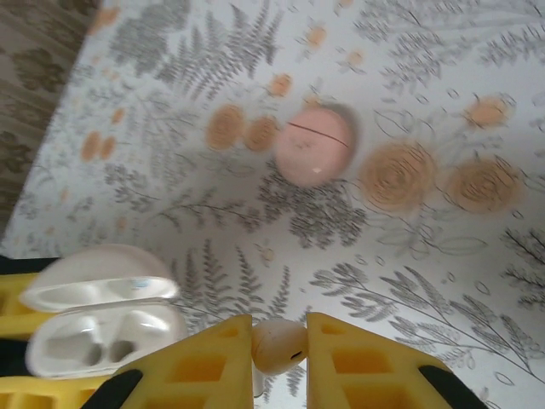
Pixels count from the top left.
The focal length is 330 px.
If I drew a straight line from point (225, 84) to the case at (102, 328), how long would it be?
=> 0.228 m
Estimate the camera's range to point (225, 84).
=> 0.286 m
Distance from camera to the case at (102, 328): does it exceed 0.2 m? (yes/no)
=> no
